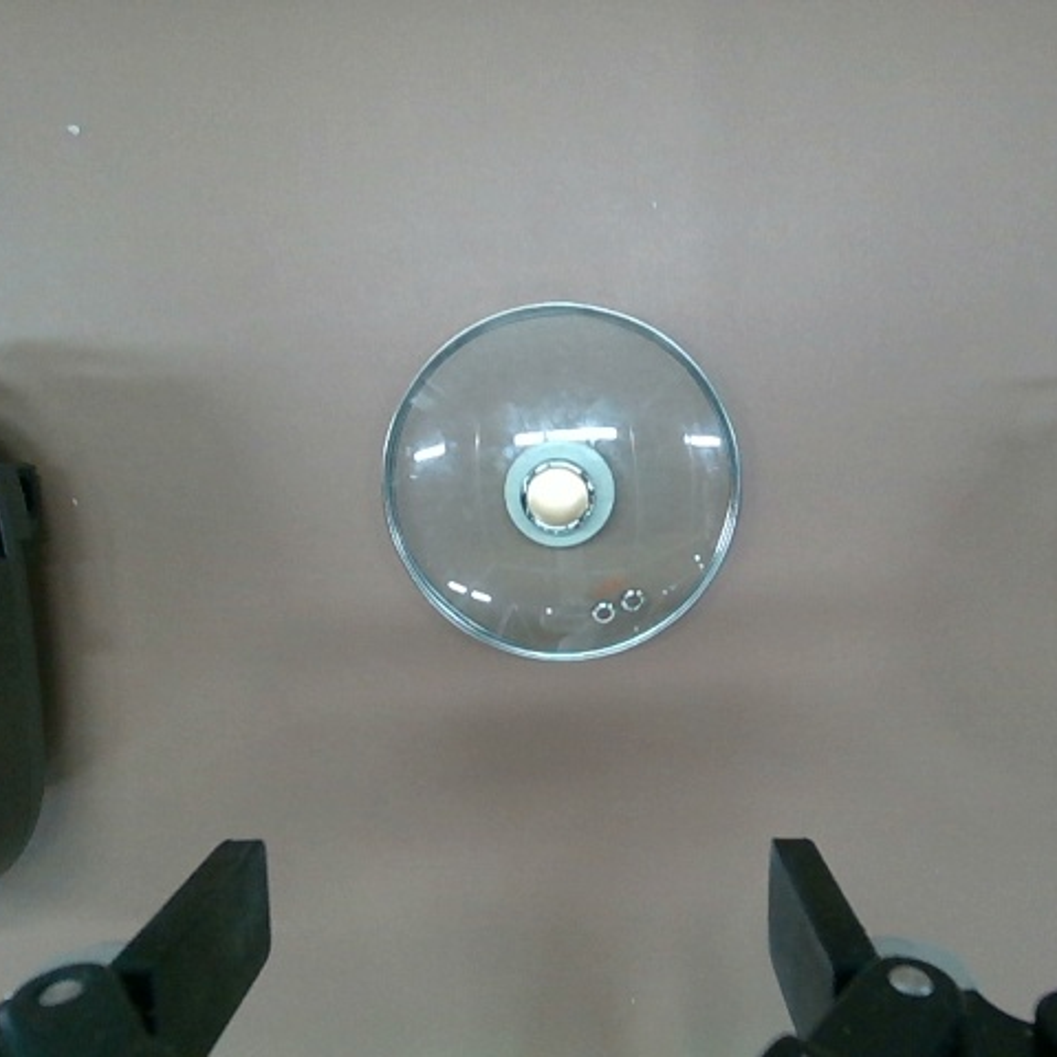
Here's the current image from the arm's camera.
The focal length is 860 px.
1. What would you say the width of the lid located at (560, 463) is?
236 millimeters
